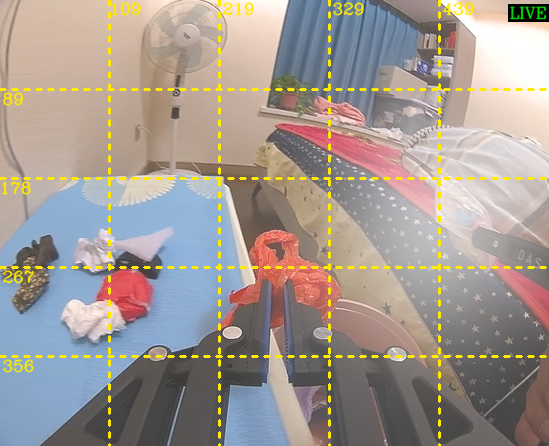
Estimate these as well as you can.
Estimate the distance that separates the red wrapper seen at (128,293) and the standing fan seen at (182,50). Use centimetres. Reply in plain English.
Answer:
About 122.2cm apart.
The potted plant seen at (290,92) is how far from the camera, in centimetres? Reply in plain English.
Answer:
Estimated at 165.6cm.
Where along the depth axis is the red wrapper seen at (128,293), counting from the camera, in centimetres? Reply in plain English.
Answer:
22.5cm.
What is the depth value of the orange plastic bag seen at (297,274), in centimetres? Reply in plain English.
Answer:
Roughly 13.0cm from the viewpoint.
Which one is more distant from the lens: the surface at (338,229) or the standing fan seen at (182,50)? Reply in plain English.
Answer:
That's the standing fan seen at (182,50).
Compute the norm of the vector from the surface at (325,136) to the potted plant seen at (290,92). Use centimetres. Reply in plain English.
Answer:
Straight line: 105.8cm.
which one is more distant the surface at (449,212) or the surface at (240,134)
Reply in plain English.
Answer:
The surface at (240,134) sits farther back.
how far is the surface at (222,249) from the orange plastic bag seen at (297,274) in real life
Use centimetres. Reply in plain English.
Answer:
Looks like 24.9cm.
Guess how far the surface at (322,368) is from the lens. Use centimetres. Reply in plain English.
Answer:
About 6.3cm from the camera.
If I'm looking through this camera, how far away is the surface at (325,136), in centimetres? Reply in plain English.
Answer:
Looks like 84.8cm.
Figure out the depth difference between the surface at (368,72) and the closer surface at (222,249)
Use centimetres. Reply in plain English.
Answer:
Around 168.0cm deeper.
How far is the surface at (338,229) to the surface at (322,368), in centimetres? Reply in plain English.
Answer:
Roughly 47.5cm.
